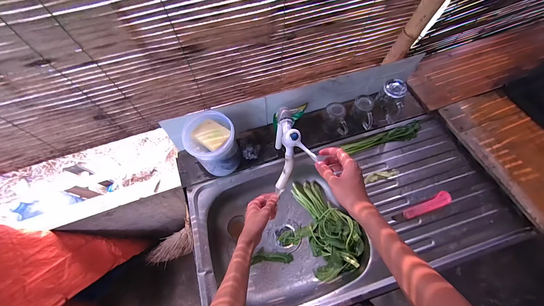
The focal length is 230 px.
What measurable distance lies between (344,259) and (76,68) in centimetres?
84.3

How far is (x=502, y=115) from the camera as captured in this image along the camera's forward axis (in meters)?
0.729

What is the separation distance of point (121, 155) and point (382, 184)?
2029 mm

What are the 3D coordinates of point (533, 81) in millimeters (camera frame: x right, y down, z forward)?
(850, -233, 755)

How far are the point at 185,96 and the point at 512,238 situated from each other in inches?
38.65

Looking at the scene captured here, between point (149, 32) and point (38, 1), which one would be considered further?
point (149, 32)

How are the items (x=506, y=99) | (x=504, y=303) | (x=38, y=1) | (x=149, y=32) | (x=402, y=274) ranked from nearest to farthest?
(x=402, y=274)
(x=38, y=1)
(x=149, y=32)
(x=506, y=99)
(x=504, y=303)

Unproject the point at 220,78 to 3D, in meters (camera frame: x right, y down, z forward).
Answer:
(-0.157, -0.228, 0.710)

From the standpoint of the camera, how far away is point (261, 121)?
30.65 inches

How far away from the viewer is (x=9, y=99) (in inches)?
22.21

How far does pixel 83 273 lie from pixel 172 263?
0.439 m

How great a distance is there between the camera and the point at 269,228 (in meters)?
0.780

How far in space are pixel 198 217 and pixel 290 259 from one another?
315mm

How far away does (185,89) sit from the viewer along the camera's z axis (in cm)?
71.7

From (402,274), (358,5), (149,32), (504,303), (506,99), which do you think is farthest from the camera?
(504,303)

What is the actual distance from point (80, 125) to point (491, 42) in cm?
145.9

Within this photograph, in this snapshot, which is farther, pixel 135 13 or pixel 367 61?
pixel 367 61

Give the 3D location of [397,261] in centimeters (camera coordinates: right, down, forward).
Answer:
(19.4, 16.8, 36.0)

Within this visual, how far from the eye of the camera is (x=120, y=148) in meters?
1.961

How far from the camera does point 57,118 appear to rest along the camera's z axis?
0.658 m

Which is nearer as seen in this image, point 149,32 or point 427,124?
point 149,32

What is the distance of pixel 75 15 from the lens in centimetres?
45.6

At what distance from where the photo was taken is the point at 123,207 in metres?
0.977
